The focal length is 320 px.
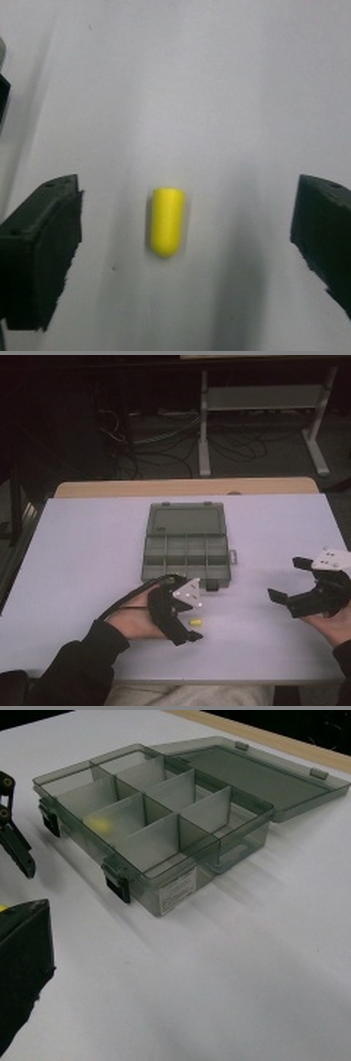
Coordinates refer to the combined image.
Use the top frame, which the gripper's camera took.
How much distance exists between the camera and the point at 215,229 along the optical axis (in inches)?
5.00

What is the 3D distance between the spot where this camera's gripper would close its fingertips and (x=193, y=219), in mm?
17

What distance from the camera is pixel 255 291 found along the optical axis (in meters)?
0.121

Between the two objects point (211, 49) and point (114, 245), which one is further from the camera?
point (211, 49)

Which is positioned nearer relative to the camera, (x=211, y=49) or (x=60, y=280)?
(x=60, y=280)

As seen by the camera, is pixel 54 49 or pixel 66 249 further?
pixel 54 49

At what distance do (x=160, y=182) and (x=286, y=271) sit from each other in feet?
0.196

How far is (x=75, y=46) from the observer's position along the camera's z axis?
149mm

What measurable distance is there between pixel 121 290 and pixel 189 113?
0.079 m

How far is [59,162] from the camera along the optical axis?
0.435 ft

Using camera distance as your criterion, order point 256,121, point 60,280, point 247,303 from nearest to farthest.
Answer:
point 60,280, point 247,303, point 256,121

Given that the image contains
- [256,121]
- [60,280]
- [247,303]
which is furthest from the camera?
[256,121]

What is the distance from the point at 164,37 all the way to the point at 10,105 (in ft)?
0.257

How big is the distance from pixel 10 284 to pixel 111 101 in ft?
0.315

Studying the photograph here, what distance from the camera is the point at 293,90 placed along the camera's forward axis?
0.477 ft

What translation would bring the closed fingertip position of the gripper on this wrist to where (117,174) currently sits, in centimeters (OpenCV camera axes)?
(-2.8, -0.8, 1.8)

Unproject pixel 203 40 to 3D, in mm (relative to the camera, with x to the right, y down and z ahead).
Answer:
(13, -64, 152)

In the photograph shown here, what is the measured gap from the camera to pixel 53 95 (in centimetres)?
14.2

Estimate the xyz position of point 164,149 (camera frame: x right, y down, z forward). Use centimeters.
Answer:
(-0.5, -1.1, 13.5)

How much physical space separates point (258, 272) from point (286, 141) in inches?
2.22

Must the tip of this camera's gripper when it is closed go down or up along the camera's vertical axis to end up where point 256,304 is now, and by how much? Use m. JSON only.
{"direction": "down", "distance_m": 0.041}

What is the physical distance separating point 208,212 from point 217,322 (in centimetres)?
4.1

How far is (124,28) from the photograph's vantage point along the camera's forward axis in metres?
0.153

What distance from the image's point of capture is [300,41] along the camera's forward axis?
6.01 inches

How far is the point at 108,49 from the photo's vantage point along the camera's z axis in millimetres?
149

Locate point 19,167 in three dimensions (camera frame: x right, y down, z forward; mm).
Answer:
(-66, -3, 132)

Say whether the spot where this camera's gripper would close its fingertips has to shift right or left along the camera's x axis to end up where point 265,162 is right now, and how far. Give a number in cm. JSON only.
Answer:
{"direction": "right", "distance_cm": 3.4}
